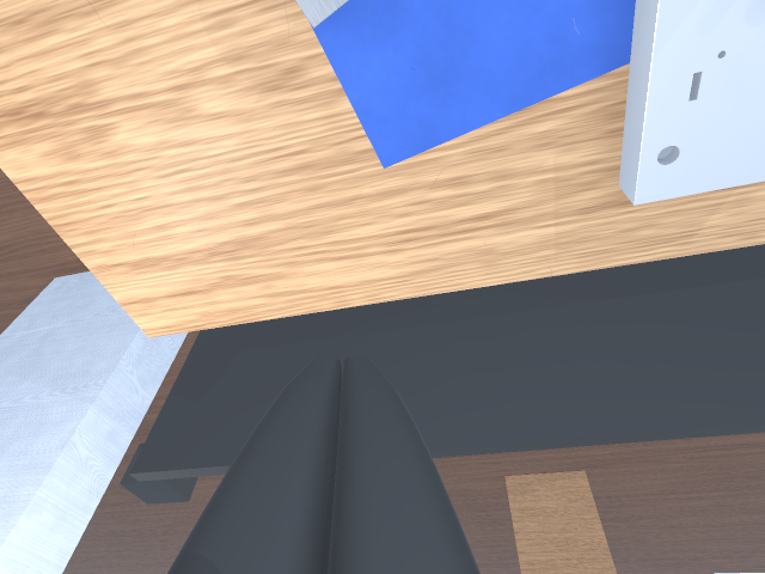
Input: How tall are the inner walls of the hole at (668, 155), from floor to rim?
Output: Around 1.2 centimetres.
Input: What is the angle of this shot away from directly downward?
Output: Around 41 deg.
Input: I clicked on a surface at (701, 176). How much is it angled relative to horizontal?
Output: Around 0 deg.
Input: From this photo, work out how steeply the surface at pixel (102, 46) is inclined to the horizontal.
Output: Around 0 deg.
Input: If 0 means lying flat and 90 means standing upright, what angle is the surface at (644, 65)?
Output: Around 89 deg.
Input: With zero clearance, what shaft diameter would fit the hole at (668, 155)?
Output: Around 1.6 centimetres.
